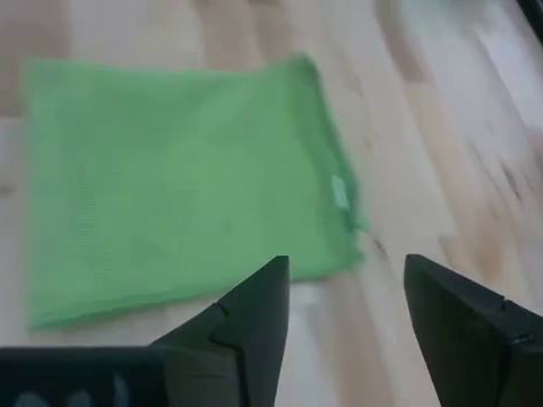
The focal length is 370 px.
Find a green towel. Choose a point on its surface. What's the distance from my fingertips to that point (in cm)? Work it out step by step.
Where the fingertips would meet: at (347, 267), depth ≈ 10.9 cm
Green towel: at (194, 182), depth ≈ 24.2 cm
Ahead = object depth − fingertip depth = 24.2 − 10.9 = 13.3 cm
Right of the fingertips ≈ -8.8 cm
Down from the fingertips ≈ -3.3 cm
Total distance = √(ahead² + right² + down²) = √(13.3² + (-8.8)² + (-3.3)²) = 16.3 cm
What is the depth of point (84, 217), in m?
0.21
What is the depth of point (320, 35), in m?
0.34
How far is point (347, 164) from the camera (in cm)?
28.6
